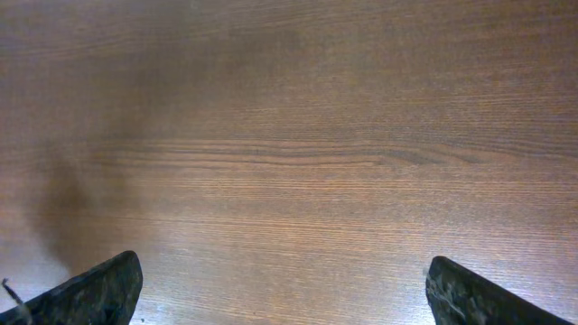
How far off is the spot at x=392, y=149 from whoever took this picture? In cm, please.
around 32.4 cm

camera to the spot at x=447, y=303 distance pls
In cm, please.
around 8.4 cm

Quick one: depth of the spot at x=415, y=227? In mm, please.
around 311 mm

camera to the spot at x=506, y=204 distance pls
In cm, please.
around 29.5 cm

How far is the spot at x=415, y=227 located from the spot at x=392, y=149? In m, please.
around 0.088 m

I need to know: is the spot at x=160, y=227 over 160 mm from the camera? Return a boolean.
true

